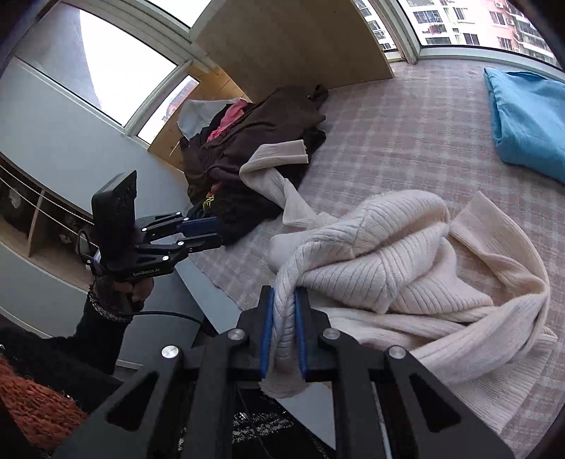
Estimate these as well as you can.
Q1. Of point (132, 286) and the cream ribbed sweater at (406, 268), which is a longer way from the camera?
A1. point (132, 286)

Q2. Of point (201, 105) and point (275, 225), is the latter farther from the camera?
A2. no

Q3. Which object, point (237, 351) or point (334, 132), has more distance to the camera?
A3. point (334, 132)

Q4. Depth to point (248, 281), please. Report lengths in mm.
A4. roughly 405 millimetres

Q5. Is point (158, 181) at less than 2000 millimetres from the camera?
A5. yes

